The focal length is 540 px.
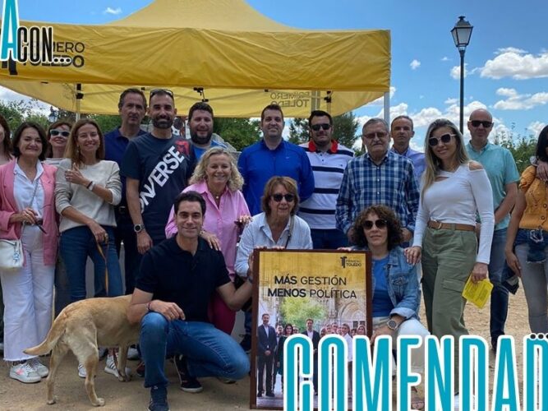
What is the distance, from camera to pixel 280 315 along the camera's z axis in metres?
3.66

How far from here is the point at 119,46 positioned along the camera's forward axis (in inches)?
214

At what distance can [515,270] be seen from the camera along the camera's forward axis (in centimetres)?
449

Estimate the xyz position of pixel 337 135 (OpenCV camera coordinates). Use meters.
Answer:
(4.36, -4.88, 38.01)

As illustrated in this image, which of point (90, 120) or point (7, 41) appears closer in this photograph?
point (90, 120)

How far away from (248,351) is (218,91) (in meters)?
7.94

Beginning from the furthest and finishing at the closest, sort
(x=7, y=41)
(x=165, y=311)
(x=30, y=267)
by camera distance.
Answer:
(x=7, y=41)
(x=30, y=267)
(x=165, y=311)

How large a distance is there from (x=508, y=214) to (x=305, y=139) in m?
25.4

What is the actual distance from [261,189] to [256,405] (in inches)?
73.8

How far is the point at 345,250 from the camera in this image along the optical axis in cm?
374

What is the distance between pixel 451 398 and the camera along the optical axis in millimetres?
3460

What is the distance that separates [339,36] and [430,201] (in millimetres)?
2483

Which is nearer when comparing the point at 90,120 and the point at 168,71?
the point at 90,120

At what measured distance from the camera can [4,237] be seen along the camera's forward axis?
3.98m

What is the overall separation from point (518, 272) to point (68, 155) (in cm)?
373

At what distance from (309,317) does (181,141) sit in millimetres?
1847

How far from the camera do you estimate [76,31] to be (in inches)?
211

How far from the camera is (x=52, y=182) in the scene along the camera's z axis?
424 centimetres

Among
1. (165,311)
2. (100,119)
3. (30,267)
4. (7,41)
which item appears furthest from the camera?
(100,119)

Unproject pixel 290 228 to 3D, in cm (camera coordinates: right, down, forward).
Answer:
(12, 16, 398)

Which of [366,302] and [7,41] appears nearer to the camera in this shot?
[366,302]

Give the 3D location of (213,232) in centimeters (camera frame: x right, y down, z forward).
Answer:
(-46, 20, 405)

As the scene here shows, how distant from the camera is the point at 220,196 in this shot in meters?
4.14
